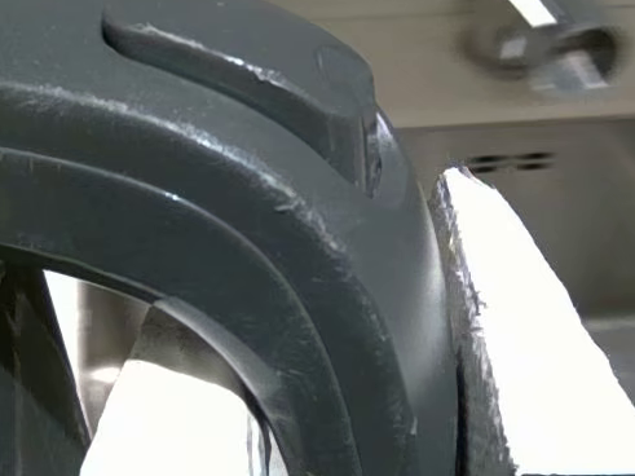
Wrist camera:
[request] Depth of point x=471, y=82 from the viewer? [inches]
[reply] 19.9in
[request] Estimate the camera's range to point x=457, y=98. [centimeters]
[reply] 49.5cm
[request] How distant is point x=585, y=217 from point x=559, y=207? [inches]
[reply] 0.9in
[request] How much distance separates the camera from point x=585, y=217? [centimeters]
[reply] 56.8cm
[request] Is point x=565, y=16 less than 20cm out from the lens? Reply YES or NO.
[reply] NO
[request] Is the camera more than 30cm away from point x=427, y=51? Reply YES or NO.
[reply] YES
